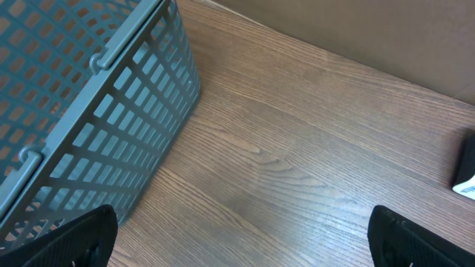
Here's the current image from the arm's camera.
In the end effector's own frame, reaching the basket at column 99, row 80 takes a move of 5.0 inches left, 0.8 inches up and 5.8 inches forward.
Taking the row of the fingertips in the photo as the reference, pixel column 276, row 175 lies above it.
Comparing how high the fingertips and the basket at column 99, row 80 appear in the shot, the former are lower.
